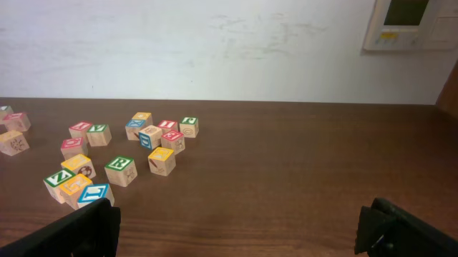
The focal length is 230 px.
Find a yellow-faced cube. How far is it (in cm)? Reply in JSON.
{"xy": [79, 164], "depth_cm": 33.8}
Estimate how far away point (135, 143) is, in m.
0.439
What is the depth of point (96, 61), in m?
0.582
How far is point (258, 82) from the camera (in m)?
0.613
